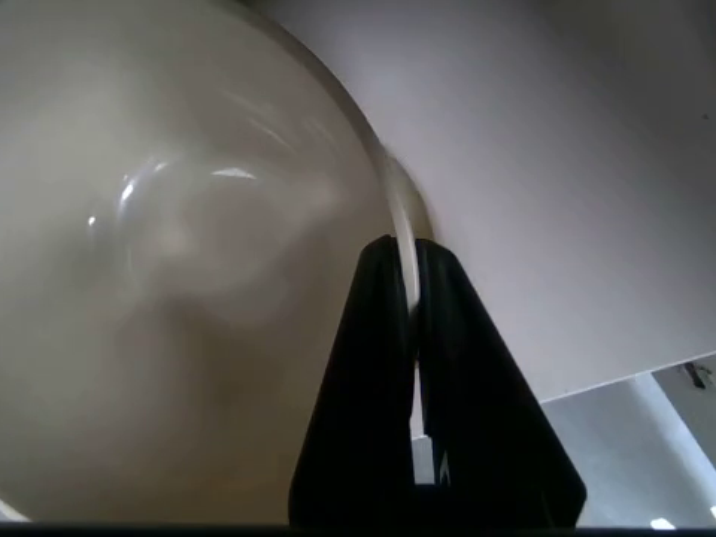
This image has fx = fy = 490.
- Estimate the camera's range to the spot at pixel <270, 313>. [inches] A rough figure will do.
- around 7 inches
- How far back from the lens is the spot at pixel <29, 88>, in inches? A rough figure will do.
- around 6 inches
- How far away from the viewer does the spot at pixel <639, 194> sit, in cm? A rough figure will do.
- around 18 centimeters
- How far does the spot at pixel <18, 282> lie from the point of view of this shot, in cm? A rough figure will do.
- around 17 centimeters
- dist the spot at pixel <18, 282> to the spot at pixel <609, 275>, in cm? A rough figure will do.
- around 21 centimeters
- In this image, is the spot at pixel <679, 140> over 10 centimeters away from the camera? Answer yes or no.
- yes
